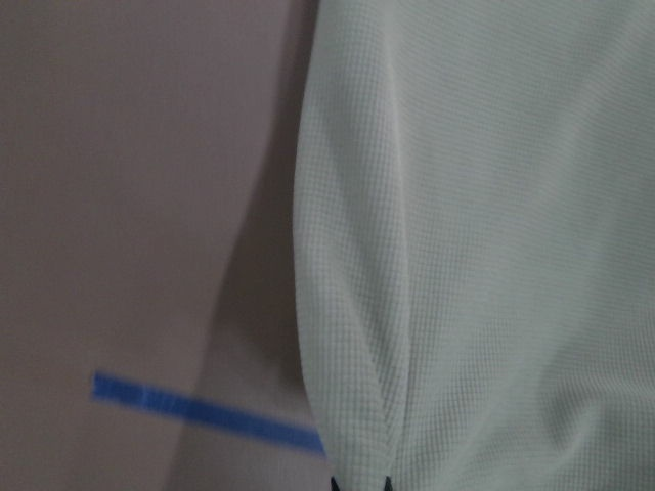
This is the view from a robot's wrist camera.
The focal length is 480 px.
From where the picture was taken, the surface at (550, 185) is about 22 centimetres away.
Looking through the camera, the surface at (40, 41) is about 16 centimetres away.
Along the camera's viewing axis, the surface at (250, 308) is 18 centimetres out.
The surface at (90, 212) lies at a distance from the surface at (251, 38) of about 9 centimetres.
